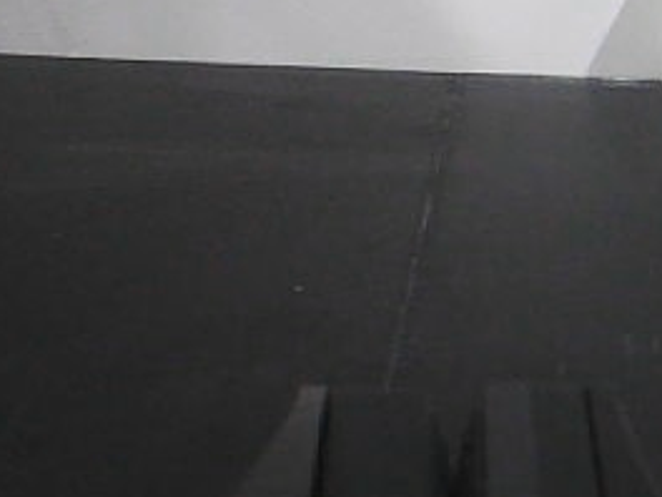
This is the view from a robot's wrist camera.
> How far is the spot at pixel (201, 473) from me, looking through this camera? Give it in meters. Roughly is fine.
It's 0.45 m away.
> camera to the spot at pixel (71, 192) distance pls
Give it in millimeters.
I'd estimate 686 mm.
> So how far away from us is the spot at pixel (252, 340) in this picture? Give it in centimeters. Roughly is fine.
Roughly 53 cm.
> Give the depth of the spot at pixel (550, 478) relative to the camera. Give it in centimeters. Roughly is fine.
Somewhere near 10 cm.
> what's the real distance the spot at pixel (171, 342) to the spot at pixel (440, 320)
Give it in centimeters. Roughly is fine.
The distance is about 11 cm.
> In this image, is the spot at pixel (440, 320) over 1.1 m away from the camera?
no
